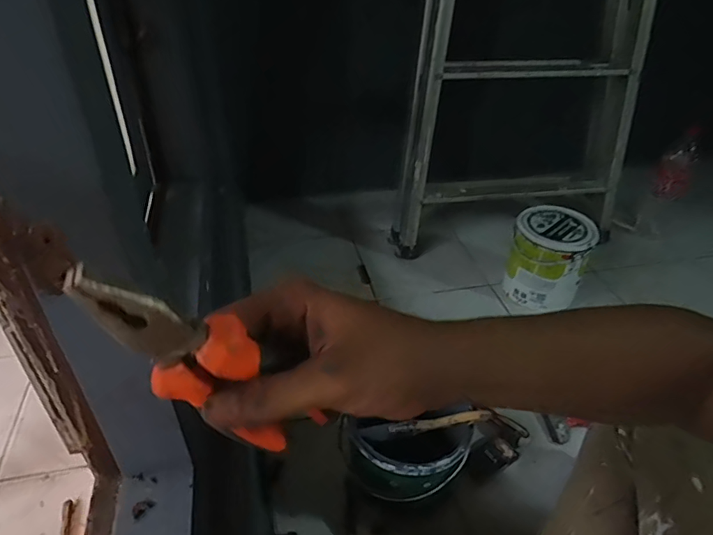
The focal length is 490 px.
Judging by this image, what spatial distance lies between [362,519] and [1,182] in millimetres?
696

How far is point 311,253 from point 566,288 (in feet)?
2.192

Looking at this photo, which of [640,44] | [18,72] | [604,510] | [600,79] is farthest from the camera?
[600,79]

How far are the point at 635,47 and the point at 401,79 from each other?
0.561 metres

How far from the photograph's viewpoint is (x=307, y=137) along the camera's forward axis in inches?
62.27

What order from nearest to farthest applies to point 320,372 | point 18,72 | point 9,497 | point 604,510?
point 320,372 < point 18,72 < point 604,510 < point 9,497

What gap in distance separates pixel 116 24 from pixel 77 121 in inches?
26.14

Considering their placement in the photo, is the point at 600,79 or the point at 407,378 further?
the point at 600,79

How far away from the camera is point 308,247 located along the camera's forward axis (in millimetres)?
1389

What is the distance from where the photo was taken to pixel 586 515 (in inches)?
24.27

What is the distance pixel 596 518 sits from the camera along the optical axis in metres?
0.607

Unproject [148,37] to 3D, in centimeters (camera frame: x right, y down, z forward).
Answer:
(-34.5, -38.1, 81.8)

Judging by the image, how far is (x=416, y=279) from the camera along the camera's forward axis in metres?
1.371

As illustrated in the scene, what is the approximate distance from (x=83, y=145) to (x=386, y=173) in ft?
4.250

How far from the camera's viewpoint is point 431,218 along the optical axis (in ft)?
4.914

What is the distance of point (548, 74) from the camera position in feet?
4.124

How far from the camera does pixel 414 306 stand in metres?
1.310

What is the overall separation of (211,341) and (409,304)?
1102 millimetres

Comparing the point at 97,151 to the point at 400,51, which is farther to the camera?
the point at 400,51

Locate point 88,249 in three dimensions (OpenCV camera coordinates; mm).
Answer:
(-179, -12, 329)

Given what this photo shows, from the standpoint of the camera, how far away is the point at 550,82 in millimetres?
1307

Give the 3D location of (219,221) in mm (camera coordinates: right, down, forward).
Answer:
(-279, -93, 1006)

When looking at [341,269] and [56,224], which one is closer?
[56,224]
